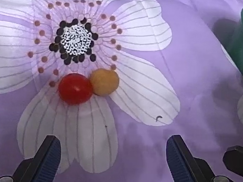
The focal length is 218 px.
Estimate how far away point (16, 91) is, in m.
0.162
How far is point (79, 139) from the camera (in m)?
0.172
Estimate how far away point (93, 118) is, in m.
0.190
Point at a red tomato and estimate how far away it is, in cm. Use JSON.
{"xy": [75, 88], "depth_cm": 17.9}
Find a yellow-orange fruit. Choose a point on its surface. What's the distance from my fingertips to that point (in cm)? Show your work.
Where the fingertips would meet: pixel (115, 139), depth ≈ 13.1 cm
Yellow-orange fruit: pixel (104, 81), depth ≈ 19.0 cm
Forward = object depth − fingertip depth = 19.0 − 13.1 = 5.9 cm
Right of the fingertips ≈ -1.0 cm
Down from the fingertips ≈ -3.6 cm
Total distance = √(forward² + right² + down²) = √(5.9² + (-1.0)² + (-3.6)²) = 7.0 cm
